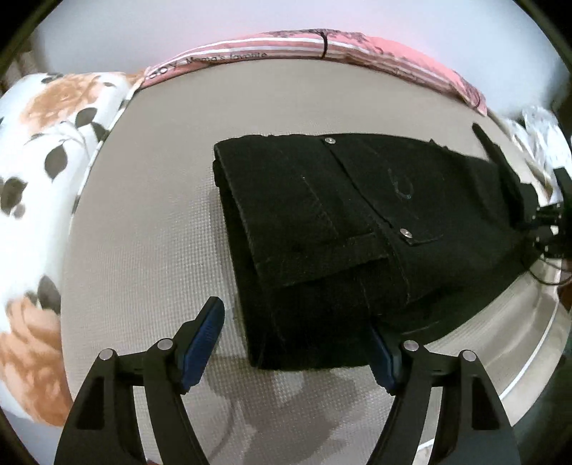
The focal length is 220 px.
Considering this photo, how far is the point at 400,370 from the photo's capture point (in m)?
0.064

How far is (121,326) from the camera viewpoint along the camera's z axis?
0.151m

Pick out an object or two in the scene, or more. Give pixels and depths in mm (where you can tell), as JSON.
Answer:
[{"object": "floral pillow", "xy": [42, 161]}, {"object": "pink striped cloth", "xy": [286, 45]}, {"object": "grey textured mattress", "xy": [150, 232], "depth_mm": 188}]

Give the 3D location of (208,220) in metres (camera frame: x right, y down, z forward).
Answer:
(-0.073, -0.021, 0.198)

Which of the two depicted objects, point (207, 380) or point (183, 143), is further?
point (183, 143)

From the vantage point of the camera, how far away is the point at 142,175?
8.32 inches

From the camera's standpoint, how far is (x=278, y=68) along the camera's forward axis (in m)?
0.322

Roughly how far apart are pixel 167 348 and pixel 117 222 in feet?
0.629

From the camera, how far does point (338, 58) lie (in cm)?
35.1

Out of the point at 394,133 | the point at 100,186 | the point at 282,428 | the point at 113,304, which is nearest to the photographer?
the point at 282,428

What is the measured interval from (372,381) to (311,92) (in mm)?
391

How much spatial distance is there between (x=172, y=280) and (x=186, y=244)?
0.036 m

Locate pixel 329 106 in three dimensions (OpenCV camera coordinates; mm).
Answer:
(66, -205, 282)

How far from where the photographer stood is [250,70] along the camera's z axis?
313mm

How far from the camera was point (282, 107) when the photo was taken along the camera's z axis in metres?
0.270

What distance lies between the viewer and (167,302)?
0.167 meters

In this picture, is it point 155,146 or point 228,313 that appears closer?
point 228,313

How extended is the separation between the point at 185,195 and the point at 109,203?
0.342 ft
